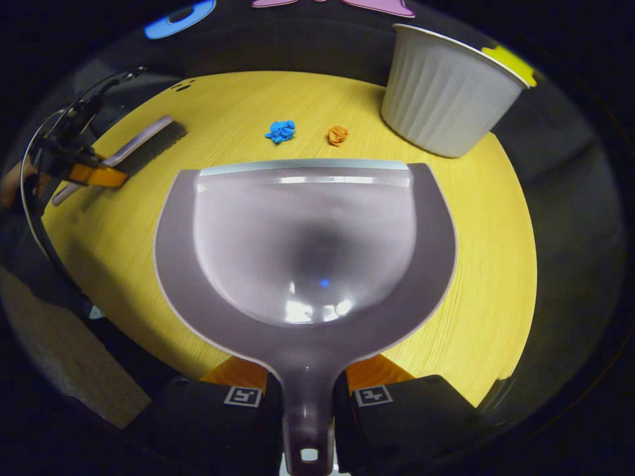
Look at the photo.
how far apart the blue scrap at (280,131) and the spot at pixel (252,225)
About 7.2 in.

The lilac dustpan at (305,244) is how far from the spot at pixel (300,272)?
About 1.0 in.

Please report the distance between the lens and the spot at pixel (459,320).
About 7.4 in.

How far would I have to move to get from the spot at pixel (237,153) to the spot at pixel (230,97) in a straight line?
About 9.7 in.

